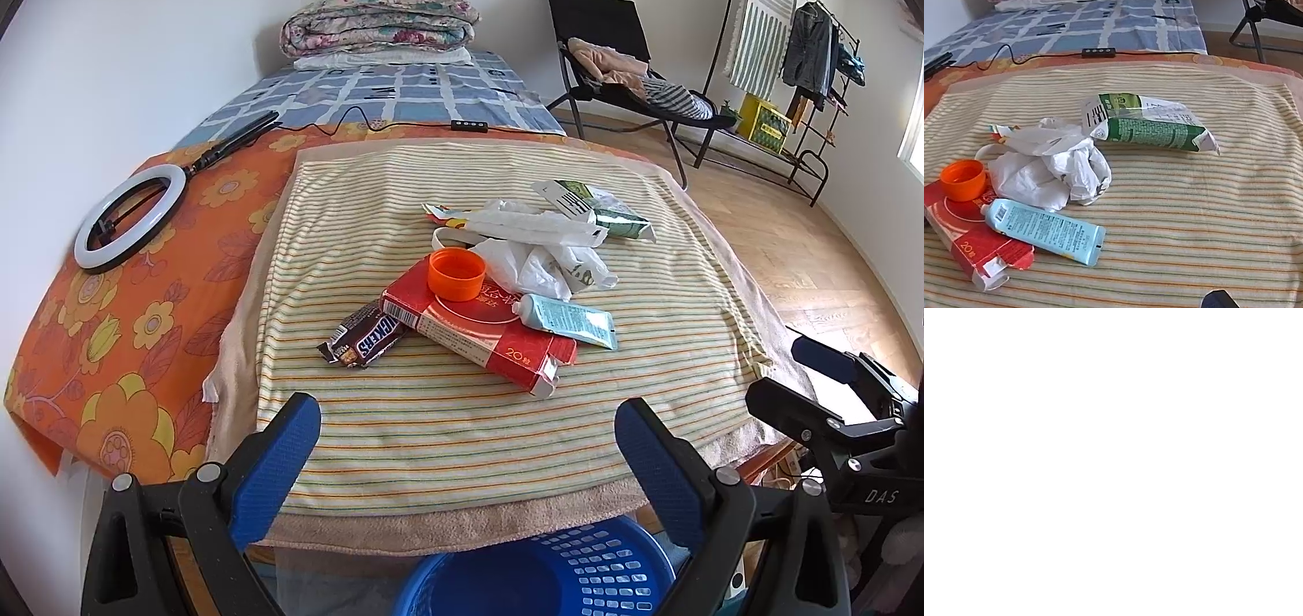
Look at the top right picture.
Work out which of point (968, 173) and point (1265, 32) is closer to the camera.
point (968, 173)
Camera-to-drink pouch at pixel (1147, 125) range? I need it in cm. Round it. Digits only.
32
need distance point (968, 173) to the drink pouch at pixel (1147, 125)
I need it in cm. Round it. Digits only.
19
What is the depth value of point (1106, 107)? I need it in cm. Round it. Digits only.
34
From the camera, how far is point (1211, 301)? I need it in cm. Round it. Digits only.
10
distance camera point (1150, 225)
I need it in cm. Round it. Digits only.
29
